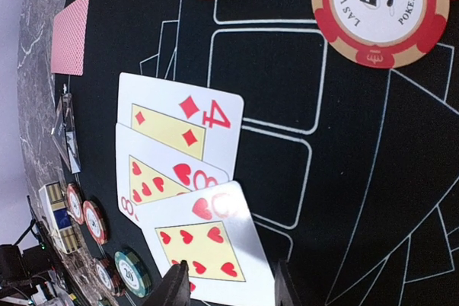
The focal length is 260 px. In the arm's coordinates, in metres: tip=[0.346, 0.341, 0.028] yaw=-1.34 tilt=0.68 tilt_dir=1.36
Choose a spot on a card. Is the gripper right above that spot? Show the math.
Card: pixel (204, 227)
Spot straight below the gripper: (250, 260)
Error right in the picture ≈ -0.026 m
Error up in the picture ≈ 0.008 m
Picture right, in the arm's axes = (cos(yaw), sin(yaw)) = (cos(-1.34), sin(-1.34)) = (0.229, -0.973)
Picture up, in the arm's axes = (-sin(yaw), cos(yaw)) = (0.973, 0.229)
Move = error right × picture right + error up × picture up = -0.026 × (0.229, -0.973) + 0.008 × (0.973, 0.229) = (0.002, 0.027) m
New position = tip + move = (0.346, 0.341) + (0.002, 0.027) = (0.348, 0.368) m
Length of the move = √(0.002² + 0.027²) = 0.027 m
Lined up (within 0.02 m)? 0.027 ≥ 0.02, so no
